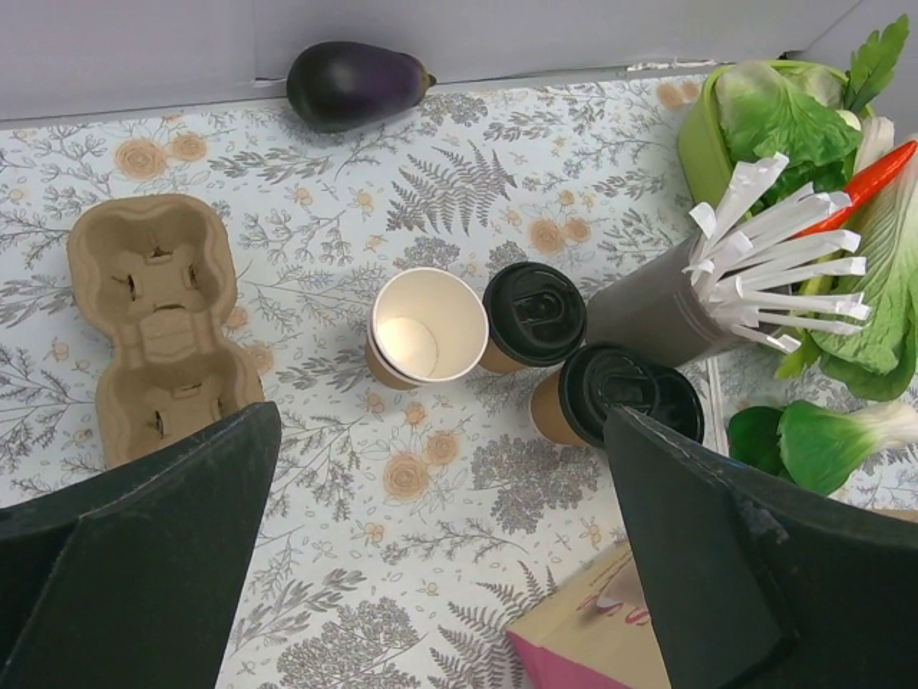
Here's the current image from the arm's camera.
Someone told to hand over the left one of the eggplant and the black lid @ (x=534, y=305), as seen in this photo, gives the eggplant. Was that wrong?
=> no
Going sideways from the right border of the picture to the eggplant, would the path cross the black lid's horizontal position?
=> yes
